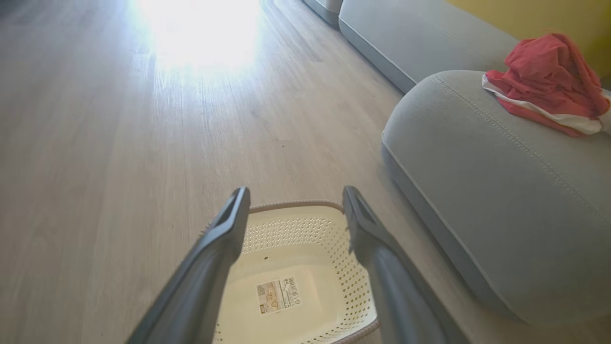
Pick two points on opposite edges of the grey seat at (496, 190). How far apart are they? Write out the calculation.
Real size ≈ 43.6 cm
Opposite edges: (496, 100), (496, 310)
Apparent size = 310 - 100 = 210 px
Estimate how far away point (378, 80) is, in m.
1.257
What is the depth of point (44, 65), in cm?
81.5
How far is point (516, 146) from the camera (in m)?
0.410
